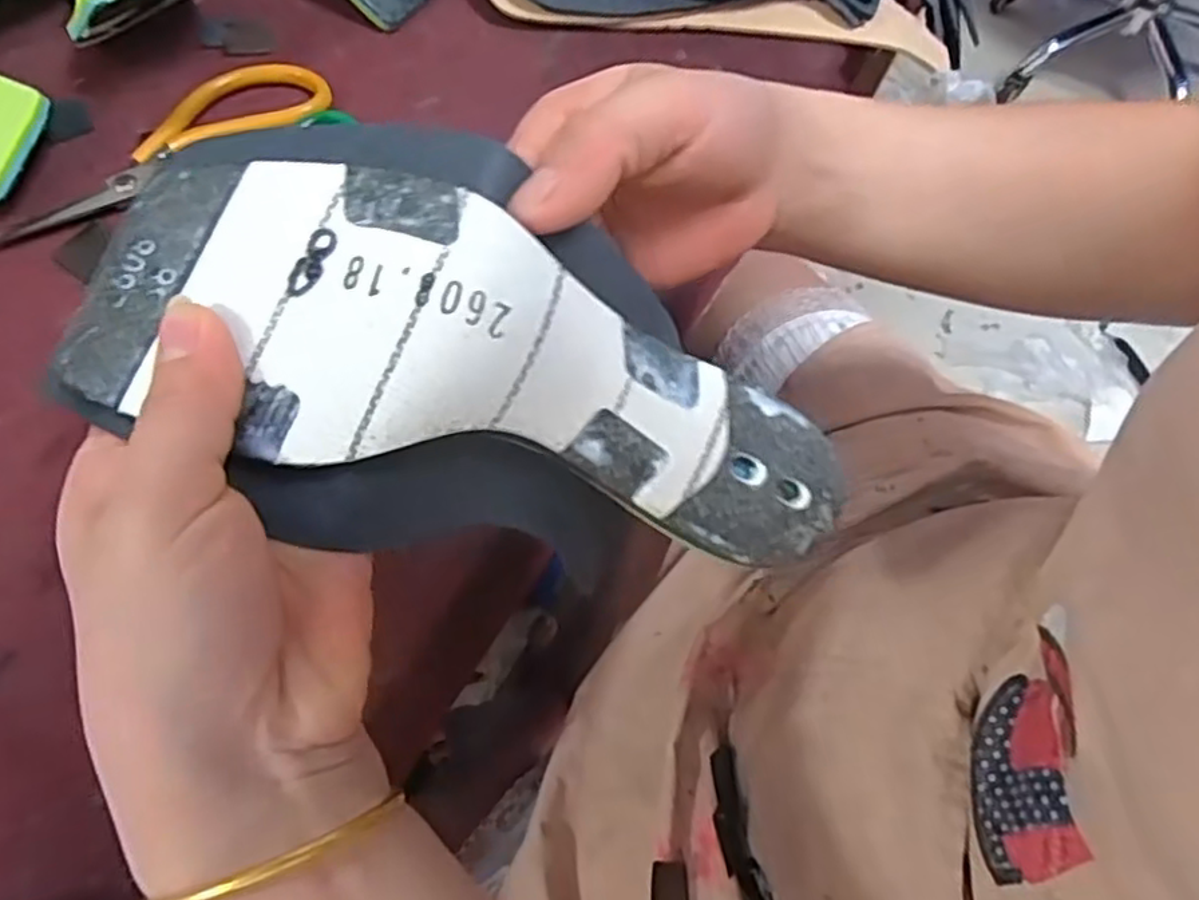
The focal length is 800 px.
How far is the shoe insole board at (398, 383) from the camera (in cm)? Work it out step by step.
Edge pixels: (158, 164), (796, 558)
Physical span ~ 21.2 cm
Span in pixels = sqrt((796 - 158)**2 + (558 - 164)**2) = 750 px
Distance from the camera = focal length * physical span / span in pixels = 800 * 21.2 / 750 = 22.6 cm
